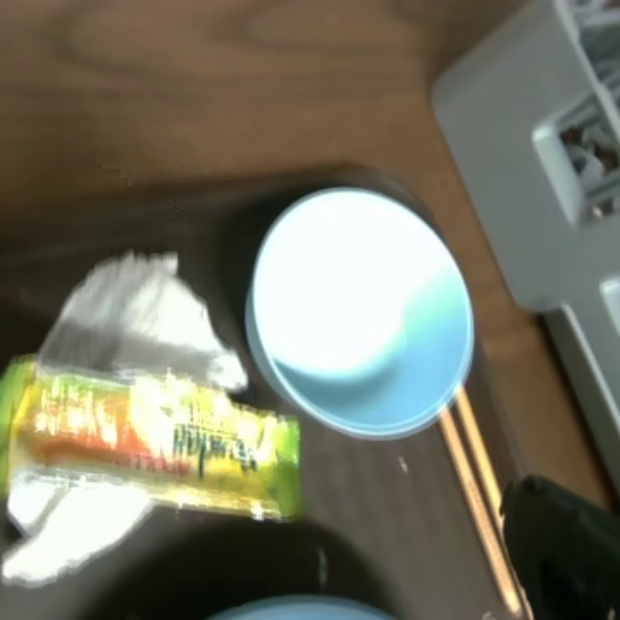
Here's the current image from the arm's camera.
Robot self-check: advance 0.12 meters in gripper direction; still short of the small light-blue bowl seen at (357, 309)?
Yes

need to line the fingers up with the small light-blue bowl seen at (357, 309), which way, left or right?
Right

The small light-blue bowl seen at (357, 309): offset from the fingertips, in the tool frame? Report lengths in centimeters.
6.3 centimeters to the right, 6.7 centimeters down, 21.6 centimeters forward

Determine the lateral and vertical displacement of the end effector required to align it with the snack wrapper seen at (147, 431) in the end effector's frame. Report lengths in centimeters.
4.1 centimeters to the left, 7.8 centimeters down

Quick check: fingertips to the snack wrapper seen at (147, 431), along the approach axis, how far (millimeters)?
120 millimeters

